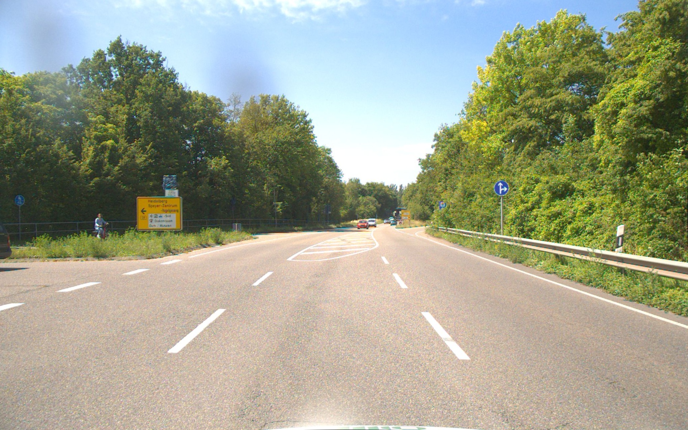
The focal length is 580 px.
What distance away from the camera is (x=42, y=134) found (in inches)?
1445

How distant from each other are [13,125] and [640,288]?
34709mm

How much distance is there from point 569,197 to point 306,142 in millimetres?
50882

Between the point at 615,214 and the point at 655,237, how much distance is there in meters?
4.64

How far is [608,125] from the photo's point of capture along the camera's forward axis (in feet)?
60.4

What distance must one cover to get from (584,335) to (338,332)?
3155mm

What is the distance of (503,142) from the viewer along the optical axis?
34.5m

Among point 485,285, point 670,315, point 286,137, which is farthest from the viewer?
point 286,137

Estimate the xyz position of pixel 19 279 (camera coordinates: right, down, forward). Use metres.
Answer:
(-7.61, 1.49, 13.34)

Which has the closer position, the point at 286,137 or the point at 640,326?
the point at 640,326

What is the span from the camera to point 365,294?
1086cm

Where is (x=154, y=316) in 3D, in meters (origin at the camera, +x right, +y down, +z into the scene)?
(-2.84, 1.45, 8.40)

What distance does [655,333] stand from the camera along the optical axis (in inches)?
296

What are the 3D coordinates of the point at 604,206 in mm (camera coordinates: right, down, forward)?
(9183, -165, 20843)

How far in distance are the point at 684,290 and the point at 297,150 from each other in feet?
191

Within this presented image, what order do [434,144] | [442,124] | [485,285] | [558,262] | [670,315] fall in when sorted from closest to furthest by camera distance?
[670,315], [485,285], [558,262], [442,124], [434,144]

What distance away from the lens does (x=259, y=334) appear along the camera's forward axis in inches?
289

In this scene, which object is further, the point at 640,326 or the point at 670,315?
the point at 670,315

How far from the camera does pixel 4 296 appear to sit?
1032 centimetres

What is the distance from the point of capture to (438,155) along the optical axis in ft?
189

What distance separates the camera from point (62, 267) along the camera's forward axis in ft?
53.4

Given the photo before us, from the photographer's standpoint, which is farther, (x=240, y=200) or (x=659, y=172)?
(x=240, y=200)

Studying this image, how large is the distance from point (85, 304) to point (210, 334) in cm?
340
